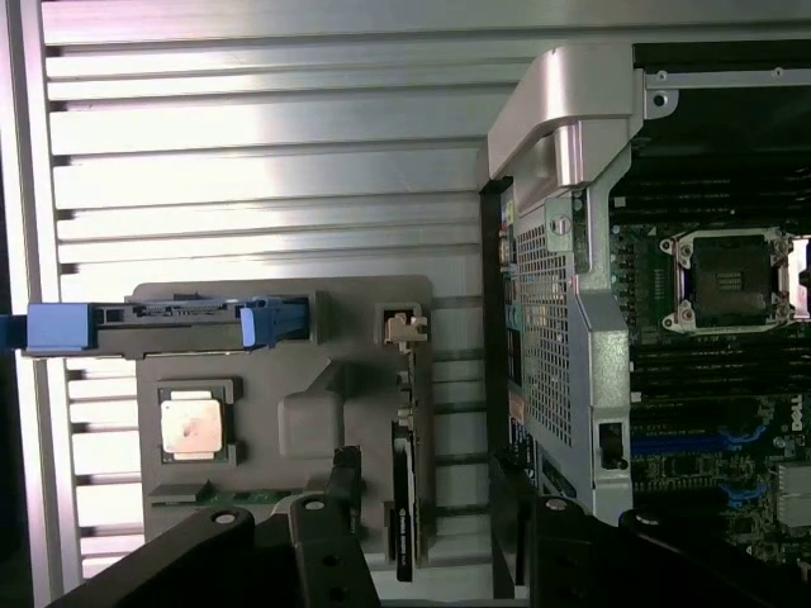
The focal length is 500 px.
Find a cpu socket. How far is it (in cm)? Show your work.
Position in the image: (730, 272)
Endpoints: (674, 283), (788, 279)
Size in the image = sqrt((788 - 674)**2 + (283 - 279)**2) = 114 px
Actual size ~ 8.2 cm
Depth = focal length * actual size / size in the image = 500 * 8.2 / 114 = 36.0 cm
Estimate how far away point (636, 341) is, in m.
0.360
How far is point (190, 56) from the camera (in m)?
0.369
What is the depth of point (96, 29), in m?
0.368
